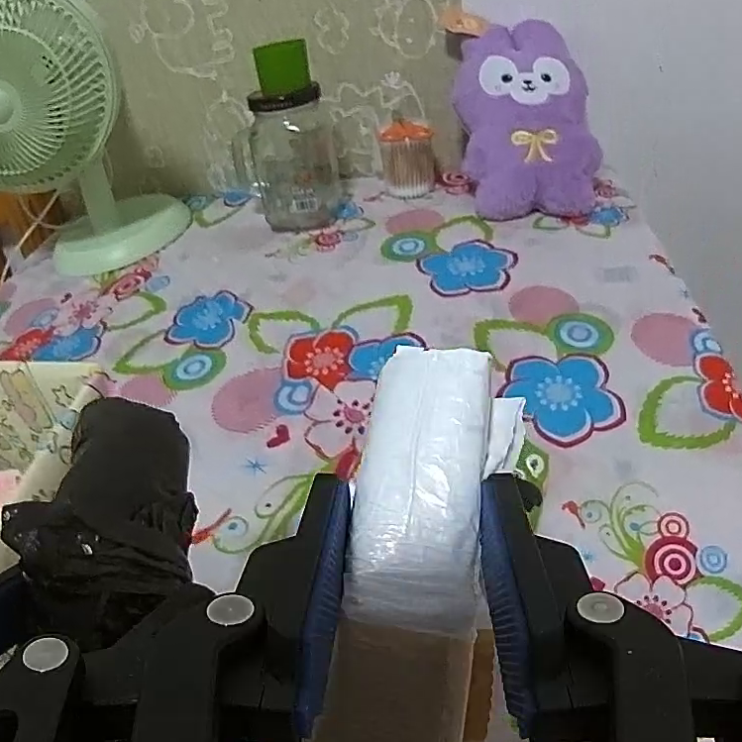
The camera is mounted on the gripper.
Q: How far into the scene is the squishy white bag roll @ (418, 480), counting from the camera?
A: Depth: 11.7 cm.
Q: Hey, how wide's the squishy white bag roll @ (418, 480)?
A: Maybe 2.5 cm.
